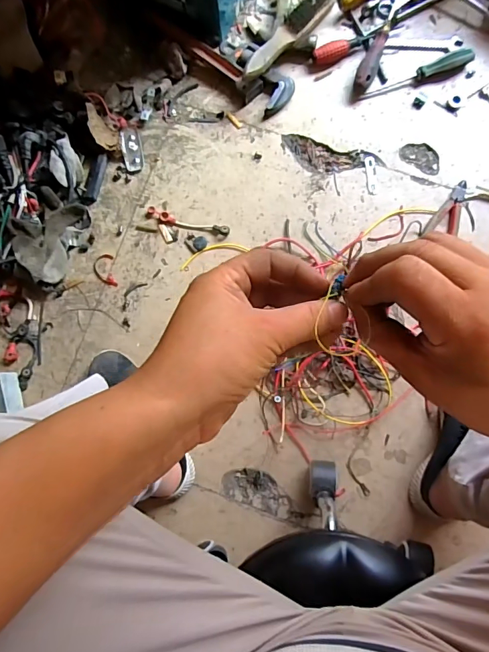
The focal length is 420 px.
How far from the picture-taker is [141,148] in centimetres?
72.9

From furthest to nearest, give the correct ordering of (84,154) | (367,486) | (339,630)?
1. (84,154)
2. (367,486)
3. (339,630)

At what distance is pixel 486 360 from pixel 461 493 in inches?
16.19

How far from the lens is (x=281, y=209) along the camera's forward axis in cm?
70.5

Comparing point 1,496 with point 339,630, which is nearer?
point 1,496

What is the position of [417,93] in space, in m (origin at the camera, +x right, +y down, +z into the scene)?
(0.296, -0.397, 0.716)

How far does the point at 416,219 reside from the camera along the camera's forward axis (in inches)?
27.05

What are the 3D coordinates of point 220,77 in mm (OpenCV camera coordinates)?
(-41, -431, 727)

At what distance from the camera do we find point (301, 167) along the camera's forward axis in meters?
0.714

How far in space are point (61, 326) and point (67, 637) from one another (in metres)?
0.525

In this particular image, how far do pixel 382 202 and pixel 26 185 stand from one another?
582 mm

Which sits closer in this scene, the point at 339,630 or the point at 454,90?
the point at 339,630

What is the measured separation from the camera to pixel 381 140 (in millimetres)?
713

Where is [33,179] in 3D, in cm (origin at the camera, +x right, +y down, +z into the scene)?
(-34.2, -23.8, 67.9)

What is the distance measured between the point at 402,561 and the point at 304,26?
0.797 meters

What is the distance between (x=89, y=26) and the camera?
2.227ft

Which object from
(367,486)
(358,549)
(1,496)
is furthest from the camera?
(367,486)

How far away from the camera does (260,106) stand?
72.3 cm

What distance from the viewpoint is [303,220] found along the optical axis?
70.1cm

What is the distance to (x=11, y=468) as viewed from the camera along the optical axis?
186 millimetres

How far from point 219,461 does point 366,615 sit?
0.341m

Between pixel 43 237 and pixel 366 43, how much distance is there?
638 millimetres

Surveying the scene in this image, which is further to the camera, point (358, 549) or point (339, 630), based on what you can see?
point (358, 549)
